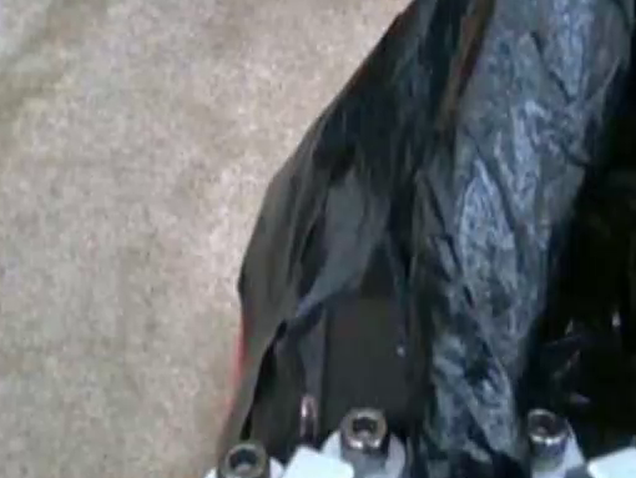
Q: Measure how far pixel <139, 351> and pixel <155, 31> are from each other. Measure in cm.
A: Roughly 26.1 centimetres.
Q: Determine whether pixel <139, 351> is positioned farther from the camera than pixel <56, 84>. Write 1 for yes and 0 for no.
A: 0
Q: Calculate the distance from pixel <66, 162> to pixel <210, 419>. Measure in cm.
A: The distance is about 19.3 centimetres.
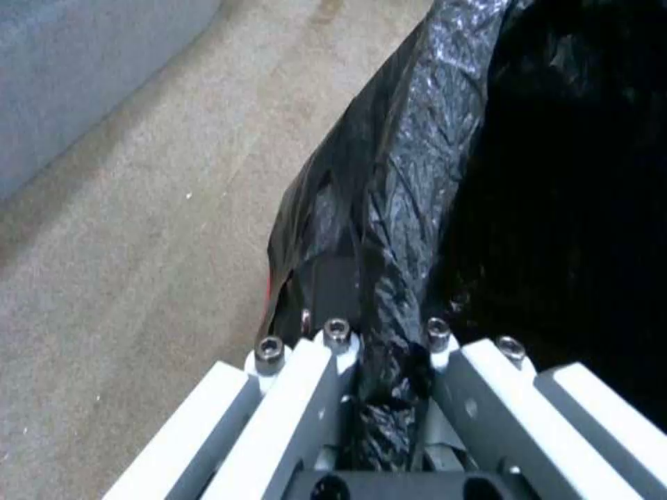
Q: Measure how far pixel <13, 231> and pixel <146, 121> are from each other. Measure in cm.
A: Roughly 19.6 centimetres.
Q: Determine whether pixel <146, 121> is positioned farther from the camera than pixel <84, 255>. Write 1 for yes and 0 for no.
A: 1
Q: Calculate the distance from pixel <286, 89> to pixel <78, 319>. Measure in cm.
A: The distance is about 44.5 centimetres.
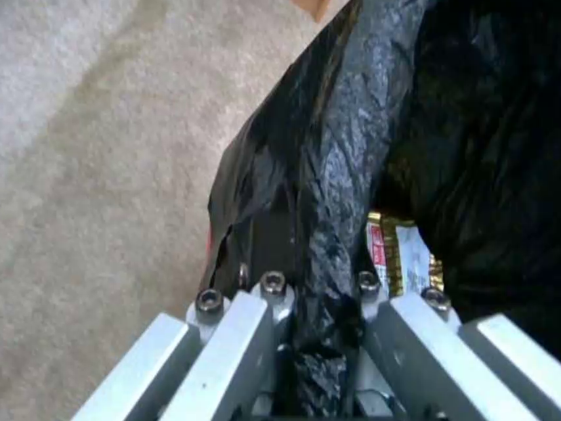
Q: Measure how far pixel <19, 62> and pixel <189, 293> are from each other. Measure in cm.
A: Roughly 30.6 centimetres.
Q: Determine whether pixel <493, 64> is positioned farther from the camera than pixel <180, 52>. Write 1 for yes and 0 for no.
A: 0
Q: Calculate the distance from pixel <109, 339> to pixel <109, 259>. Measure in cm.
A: The distance is about 6.5 centimetres.
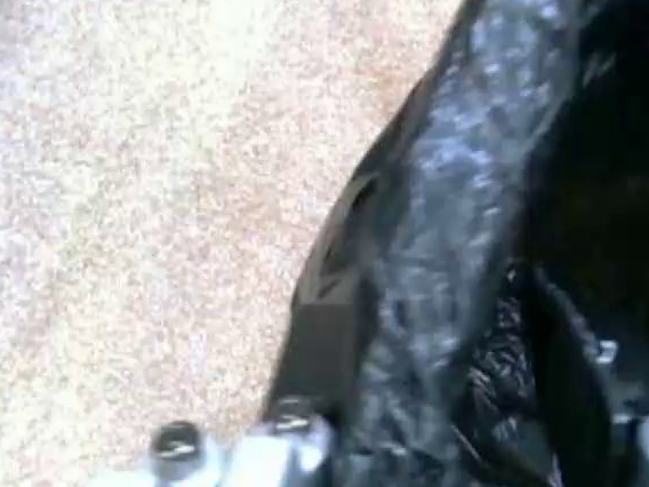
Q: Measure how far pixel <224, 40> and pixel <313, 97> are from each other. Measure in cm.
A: Roughly 6.2 centimetres.
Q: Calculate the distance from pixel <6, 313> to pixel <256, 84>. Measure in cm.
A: The distance is about 17.3 centimetres.
